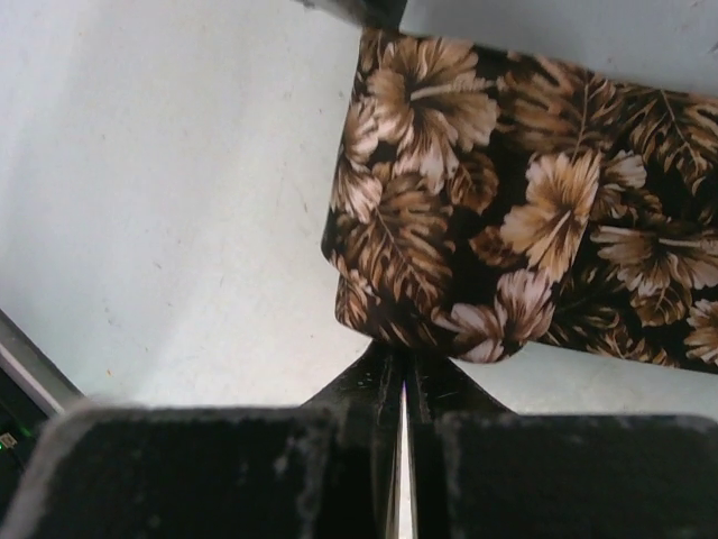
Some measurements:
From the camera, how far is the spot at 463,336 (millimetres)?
93 millimetres
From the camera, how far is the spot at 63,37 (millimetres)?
183 millimetres
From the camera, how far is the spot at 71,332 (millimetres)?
219 millimetres
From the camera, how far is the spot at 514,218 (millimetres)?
87 millimetres
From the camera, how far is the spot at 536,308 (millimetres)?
92 millimetres
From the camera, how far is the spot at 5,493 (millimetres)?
222 millimetres
